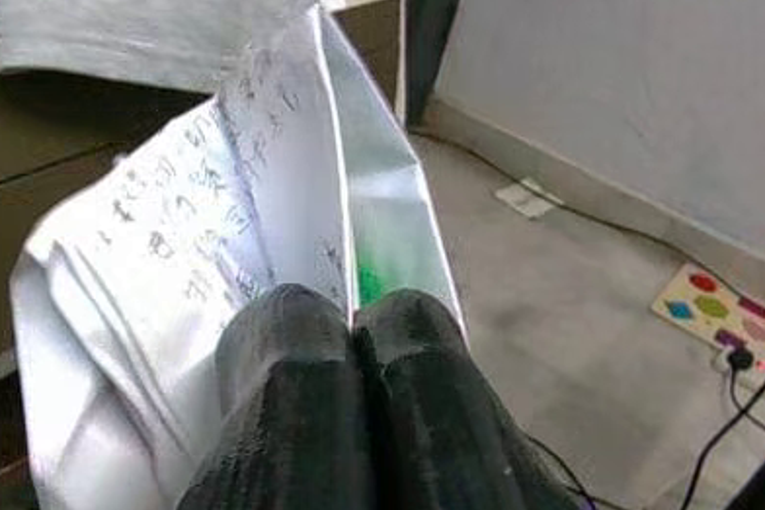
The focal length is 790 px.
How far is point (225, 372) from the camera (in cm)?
10.5
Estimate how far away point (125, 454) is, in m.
0.119
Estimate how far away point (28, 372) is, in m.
0.120
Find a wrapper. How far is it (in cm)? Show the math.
Pixel: (215, 243)
Edges: (28, 446), (411, 147)
Apparent span = sqrt((411 - 28)^2 + (446 - 147)^2) = 486 px
Real span ≈ 7.8 cm
Depth = focal length * real span / apparent span = 790 * 7.8 / 486 = 12.7 cm
